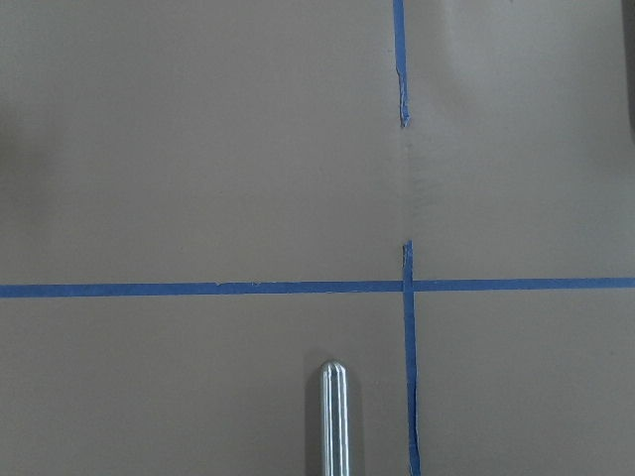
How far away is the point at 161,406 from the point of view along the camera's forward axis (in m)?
0.368

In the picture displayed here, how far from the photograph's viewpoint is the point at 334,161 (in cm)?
41.4

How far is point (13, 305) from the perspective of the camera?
1.179ft

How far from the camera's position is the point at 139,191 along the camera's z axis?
0.384 meters

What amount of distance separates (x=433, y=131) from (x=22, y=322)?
0.385 meters

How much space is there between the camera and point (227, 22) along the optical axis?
1.356 feet

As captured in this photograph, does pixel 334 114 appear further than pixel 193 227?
Yes

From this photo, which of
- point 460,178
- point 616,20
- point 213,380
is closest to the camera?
point 213,380

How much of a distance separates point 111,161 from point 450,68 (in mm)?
321

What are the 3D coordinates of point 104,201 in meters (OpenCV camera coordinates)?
(-0.175, -0.032, 0.379)

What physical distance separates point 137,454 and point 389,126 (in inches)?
13.77

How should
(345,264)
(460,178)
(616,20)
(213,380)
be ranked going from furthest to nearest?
(616,20), (460,178), (345,264), (213,380)

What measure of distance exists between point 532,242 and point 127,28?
0.413m

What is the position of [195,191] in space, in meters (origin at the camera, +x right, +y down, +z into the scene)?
(-0.104, -0.041, 0.392)

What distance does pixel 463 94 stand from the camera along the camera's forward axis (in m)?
0.443

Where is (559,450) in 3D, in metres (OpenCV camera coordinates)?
(0.219, 0.191, 0.417)

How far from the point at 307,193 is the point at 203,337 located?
0.150 meters

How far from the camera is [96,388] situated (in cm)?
36.2

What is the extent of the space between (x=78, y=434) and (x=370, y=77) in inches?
15.32

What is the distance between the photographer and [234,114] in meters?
0.405

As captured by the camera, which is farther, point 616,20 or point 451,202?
point 616,20

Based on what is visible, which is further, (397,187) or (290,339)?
(397,187)

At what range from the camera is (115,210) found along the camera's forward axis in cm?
38.0
